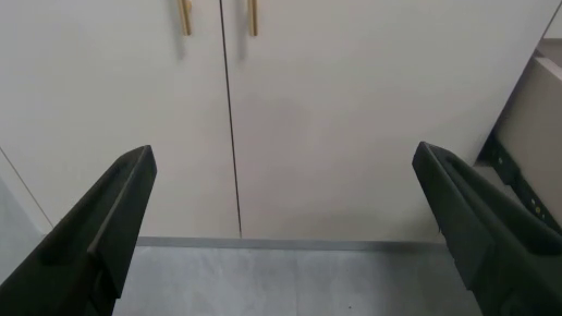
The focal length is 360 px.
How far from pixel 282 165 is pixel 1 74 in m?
0.423

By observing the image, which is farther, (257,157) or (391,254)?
(391,254)

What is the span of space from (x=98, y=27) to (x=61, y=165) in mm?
265

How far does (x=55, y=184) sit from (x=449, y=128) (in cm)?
66.1

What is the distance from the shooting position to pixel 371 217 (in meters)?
0.685

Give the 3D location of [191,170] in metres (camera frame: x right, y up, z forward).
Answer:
(-0.151, -0.021, 0.589)

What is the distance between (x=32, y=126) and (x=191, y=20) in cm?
31.0

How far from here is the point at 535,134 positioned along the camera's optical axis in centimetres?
48.5

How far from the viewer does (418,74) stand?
1.616 ft

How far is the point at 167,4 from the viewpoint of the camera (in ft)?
1.367

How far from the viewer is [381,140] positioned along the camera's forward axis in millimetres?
563

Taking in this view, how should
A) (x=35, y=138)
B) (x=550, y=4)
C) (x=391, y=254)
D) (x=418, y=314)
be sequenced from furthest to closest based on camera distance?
(x=391, y=254) > (x=418, y=314) > (x=35, y=138) > (x=550, y=4)

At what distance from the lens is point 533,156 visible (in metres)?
0.488

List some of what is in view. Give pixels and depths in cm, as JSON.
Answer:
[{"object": "cabinet doors", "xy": [234, 80], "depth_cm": 48.5}]

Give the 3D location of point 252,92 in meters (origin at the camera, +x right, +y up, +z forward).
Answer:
(-0.041, 0.091, 0.499)

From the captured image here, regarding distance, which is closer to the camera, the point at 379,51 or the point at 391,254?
the point at 379,51

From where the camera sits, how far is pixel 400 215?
0.682 metres

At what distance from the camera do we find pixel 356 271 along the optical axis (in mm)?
779
